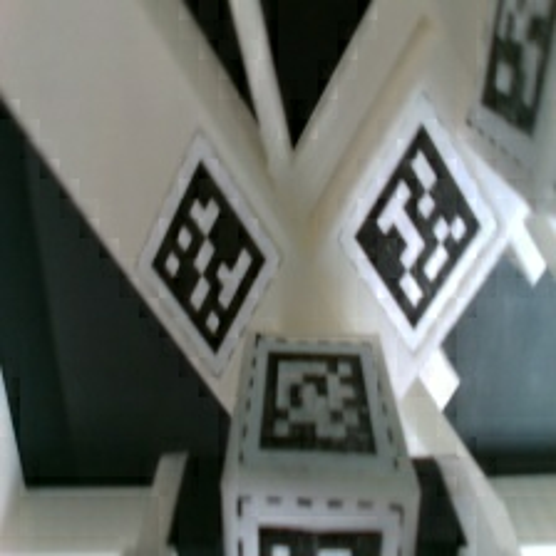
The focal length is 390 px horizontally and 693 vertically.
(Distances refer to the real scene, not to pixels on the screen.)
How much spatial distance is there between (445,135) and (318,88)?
0.097m

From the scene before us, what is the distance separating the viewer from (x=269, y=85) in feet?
0.324

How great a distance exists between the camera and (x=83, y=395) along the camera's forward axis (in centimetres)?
22.2

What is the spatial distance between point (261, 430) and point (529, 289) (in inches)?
7.21

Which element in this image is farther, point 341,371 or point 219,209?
point 219,209

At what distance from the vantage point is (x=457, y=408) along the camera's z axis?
0.216m

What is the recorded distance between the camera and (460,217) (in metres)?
0.092

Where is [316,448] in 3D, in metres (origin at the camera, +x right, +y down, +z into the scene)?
(0.006, 0.016, 0.064)

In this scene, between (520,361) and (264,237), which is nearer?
(264,237)

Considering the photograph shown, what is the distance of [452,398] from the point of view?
0.215 metres

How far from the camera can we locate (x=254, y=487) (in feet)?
0.197

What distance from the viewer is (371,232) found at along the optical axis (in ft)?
0.311

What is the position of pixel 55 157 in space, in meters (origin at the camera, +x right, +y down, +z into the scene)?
(-0.055, -0.016, 0.096)

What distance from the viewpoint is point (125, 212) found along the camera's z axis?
98mm

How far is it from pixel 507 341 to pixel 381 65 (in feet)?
0.495

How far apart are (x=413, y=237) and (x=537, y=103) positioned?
3.6 centimetres

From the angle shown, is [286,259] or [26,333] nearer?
[286,259]

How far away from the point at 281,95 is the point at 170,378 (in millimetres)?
106

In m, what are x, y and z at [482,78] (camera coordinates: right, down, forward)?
(0.041, -0.022, 0.080)

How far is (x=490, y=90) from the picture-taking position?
0.252 feet

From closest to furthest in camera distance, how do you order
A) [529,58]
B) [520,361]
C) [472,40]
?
[529,58] → [472,40] → [520,361]

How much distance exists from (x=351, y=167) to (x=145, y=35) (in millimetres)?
51

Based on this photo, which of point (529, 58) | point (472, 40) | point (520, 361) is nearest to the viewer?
point (529, 58)
